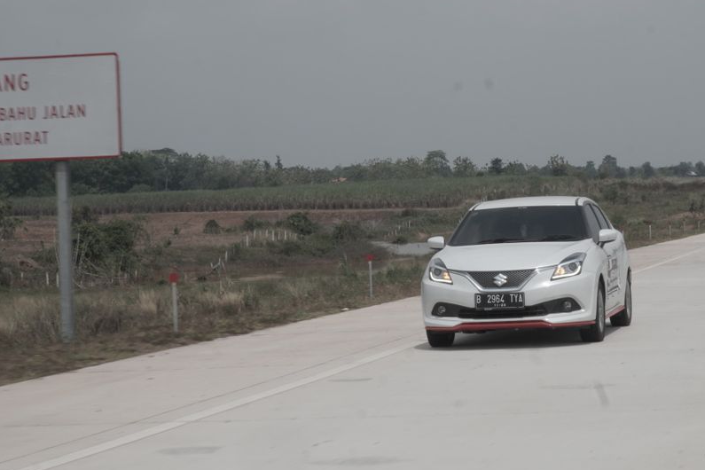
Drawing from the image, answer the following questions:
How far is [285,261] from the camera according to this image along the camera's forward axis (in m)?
59.2

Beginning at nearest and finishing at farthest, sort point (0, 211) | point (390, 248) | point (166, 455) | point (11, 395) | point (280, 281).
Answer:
point (166, 455) → point (11, 395) → point (280, 281) → point (0, 211) → point (390, 248)

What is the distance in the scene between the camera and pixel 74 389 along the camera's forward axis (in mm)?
12820

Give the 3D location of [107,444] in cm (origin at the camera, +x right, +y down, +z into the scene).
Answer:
(-185, 159, 933)

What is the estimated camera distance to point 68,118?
53.2 feet

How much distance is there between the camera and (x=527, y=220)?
1575cm

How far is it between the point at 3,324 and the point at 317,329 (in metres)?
4.63

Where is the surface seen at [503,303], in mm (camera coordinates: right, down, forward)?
(1711, 780, 14003)

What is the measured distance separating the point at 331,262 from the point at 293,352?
42.2 metres

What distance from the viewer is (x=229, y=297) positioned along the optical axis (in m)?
22.8

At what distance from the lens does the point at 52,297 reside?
2277 cm

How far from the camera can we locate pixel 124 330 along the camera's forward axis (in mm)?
19269

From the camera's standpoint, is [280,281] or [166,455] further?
[280,281]

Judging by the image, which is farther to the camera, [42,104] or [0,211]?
[0,211]

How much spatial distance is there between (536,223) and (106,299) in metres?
10.6

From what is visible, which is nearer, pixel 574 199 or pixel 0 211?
pixel 574 199

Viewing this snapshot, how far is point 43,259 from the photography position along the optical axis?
53330 mm

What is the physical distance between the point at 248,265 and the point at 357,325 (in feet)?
125

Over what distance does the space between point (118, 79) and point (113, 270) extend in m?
30.8

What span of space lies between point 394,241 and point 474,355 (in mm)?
57093

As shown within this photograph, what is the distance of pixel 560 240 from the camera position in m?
15.2

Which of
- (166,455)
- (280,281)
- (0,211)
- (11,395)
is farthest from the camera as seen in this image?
(0,211)

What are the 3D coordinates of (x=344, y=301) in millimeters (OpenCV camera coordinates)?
(-160, 1338, 24658)
